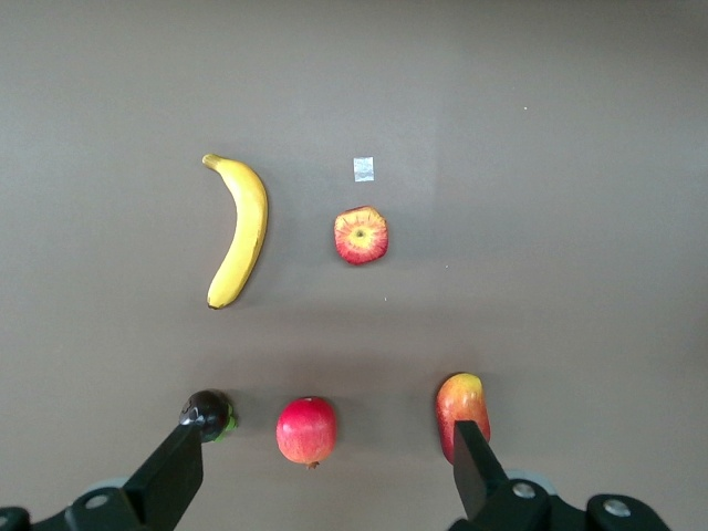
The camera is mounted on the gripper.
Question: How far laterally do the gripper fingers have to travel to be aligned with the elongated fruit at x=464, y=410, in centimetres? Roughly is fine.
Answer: Right: 14 centimetres

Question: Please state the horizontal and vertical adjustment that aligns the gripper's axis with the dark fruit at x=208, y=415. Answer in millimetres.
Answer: Left: 173 millimetres / down: 147 millimetres

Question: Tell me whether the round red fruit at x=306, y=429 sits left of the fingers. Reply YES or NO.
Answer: YES

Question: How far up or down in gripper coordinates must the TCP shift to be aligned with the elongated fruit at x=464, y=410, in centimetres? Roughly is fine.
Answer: Down: 14 centimetres

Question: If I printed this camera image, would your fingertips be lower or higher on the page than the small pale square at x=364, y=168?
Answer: Lower

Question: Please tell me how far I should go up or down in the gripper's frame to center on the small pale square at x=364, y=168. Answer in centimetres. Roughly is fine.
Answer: Up: 16 centimetres

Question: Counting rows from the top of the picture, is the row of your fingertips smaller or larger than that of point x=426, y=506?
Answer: Smaller

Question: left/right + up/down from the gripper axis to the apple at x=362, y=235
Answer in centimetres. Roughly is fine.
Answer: Right: 2 centimetres / up: 7 centimetres

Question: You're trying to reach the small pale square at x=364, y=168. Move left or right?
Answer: Right

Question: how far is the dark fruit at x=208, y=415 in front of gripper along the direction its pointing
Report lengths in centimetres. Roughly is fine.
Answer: Around 35 centimetres

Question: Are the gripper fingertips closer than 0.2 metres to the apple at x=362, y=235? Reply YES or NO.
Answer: NO

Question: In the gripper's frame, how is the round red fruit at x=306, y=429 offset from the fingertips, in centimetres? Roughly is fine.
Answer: Left: 5 centimetres / down: 16 centimetres / forward: 34 centimetres

